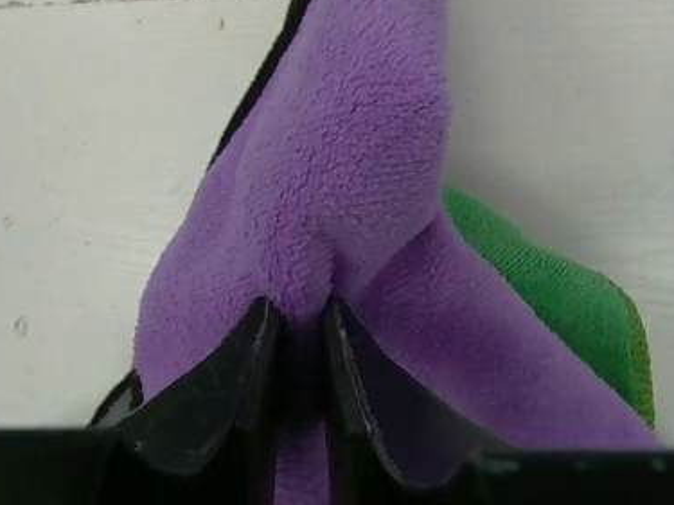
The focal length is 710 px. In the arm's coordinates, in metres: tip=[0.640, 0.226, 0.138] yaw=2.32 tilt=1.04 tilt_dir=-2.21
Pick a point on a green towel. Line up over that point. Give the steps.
Green towel: at (574, 299)
Where the gripper would land: (300, 313)
Error right in the picture: about 0.059 m
Error up in the picture: about 0.005 m
Picture right, in the arm's axes = (cos(yaw), sin(yaw)) = (cos(2.32), sin(2.32)) = (-0.681, 0.732)
Picture up, in the arm's axes = (-sin(yaw), cos(yaw)) = (-0.732, -0.681)
Move = error right * picture right + error up * picture up = 0.059 * (-0.681, 0.732) + 0.005 * (-0.732, -0.681) = (-0.044, 0.040) m
Target = tip + move = (0.640, 0.226) + (-0.044, 0.040) = (0.596, 0.266) m
Distance to move = sqrt((-0.044)^2 + 0.040^2) = 0.059 m
Lined up already (within 0.02 m)? 0.059 >= 0.02, so no
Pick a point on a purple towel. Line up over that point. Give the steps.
Purple towel: at (315, 207)
Where the gripper would land: (300, 313)
Error right in the picture: about 0.010 m
Error up in the picture: about 0.019 m
Picture right, in the arm's axes = (cos(yaw), sin(yaw)) = (cos(2.32), sin(2.32)) = (-0.681, 0.732)
Picture up, in the arm's axes = (-sin(yaw), cos(yaw)) = (-0.732, -0.681)
Move = error right * picture right + error up * picture up = 0.010 * (-0.681, 0.732) + 0.019 * (-0.732, -0.681) = (-0.021, -0.006) m
Target = tip + move = (0.640, 0.226) + (-0.021, -0.006) = (0.619, 0.220) m
Distance to move = sqrt((-0.021)^2 + (-0.006)^2) = 0.022 m
Lined up already (within 0.02 m)? 0.022 >= 0.02, so no
